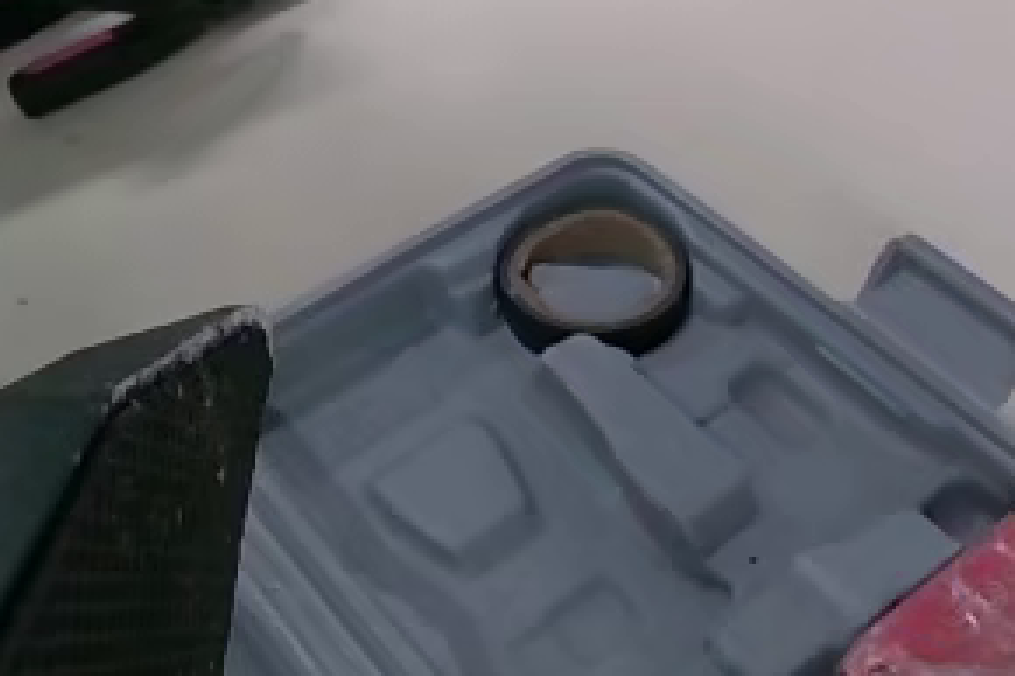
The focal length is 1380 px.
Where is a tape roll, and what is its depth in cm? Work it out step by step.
Position in the image: (589, 232)
Opposite edges: (495, 281), (691, 281)
Apparent span = 691 - 495 = 196 px
Physical span ≈ 4.5 cm
Depth = focal length × physical span / apparent span = 1380 × 4.5 / 196 = 31.7 cm
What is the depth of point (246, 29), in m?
0.416
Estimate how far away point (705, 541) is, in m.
0.265
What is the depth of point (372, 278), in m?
0.310
